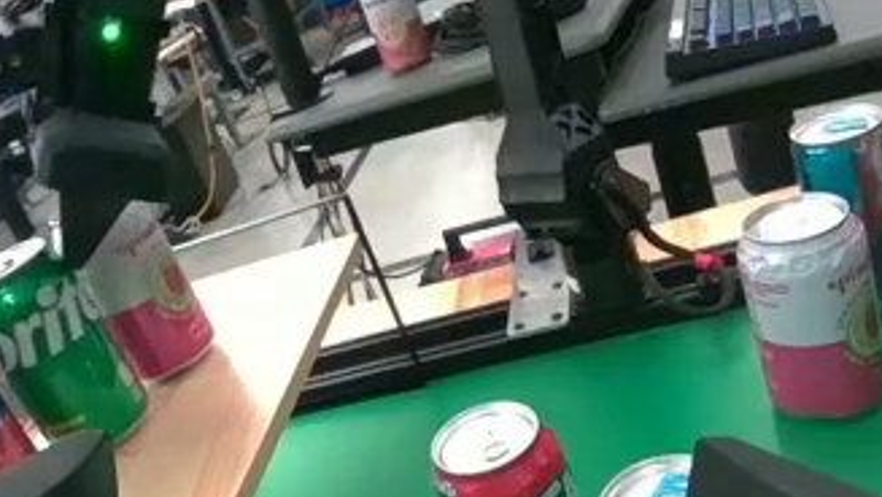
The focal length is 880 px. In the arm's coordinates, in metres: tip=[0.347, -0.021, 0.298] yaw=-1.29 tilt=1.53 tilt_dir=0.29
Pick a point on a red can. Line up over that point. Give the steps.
Red can: at (508, 487)
Where the gripper would land: below the image
Gap right in the image ≈ 0.009 m
Gap up in the image ≈ 0.252 m
Image right, in the arm's axes = (cos(yaw), sin(yaw)) = (cos(-1.29), sin(-1.29)) = (0.277, -0.961)
Image up, in the arm's axes = (-sin(yaw), cos(yaw)) = (0.961, 0.277)
Move = gap right × image right + gap up × image up = 0.009 × (0.277, -0.961) + 0.252 × (0.961, 0.277) = (0.245, 0.061) m
Goal = tip + move = (0.347, -0.021) + (0.245, 0.061) = (0.592, 0.040) m
Distance to move = √(0.245² + 0.061²) = 0.252 m
Lined up to begin with (within 0.02 m)? 0.252 ≥ 0.02, so no
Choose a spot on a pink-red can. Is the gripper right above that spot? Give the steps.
Pink-red can: at (799, 247)
Where the gripper would land: below the image
Gap right in the image ≈ 0.198 m
Gap up in the image ≈ 0.355 m
Image right, in the arm's axes = (cos(yaw), sin(yaw)) = (cos(-1.29), sin(-1.29)) = (0.277, -0.961)
Image up, in the arm's axes = (-sin(yaw), cos(yaw)) = (0.961, 0.277)
Move = gap right × image right + gap up × image up = 0.198 × (0.277, -0.961) + 0.355 × (0.961, 0.277) = (0.396, -0.092) m
Goal = tip + move = (0.347, -0.021) + (0.396, -0.092) = (0.743, -0.113) m
Distance to move = √(0.396² + (-0.092)²) = 0.407 m
Lined up (within 0.02 m)? 0.407 ≥ 0.02, so no
